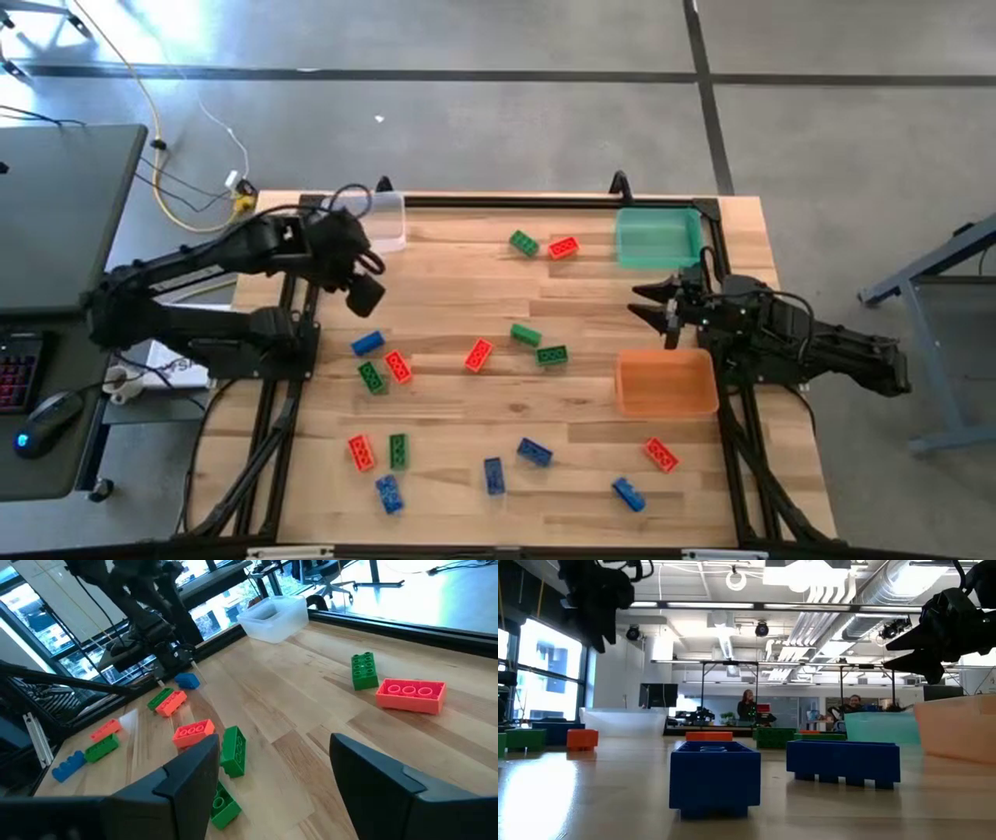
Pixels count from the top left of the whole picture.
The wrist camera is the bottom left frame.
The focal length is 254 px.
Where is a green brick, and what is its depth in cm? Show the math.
Pixel: (363, 670)
Endpoints: (352, 673), (374, 669)
Size in the image = √((374 − 352)² + (673 − 669)²) = 22 px
Actual size ≈ 3.0 cm
Depth = focal length × actual size / size in the image = 254 × 3.0 / 22 = 34.6 cm
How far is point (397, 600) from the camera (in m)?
2.609
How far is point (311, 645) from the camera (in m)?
0.526
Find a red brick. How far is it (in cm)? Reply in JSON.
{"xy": [409, 693], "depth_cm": 28.5}
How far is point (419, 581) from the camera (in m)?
2.743
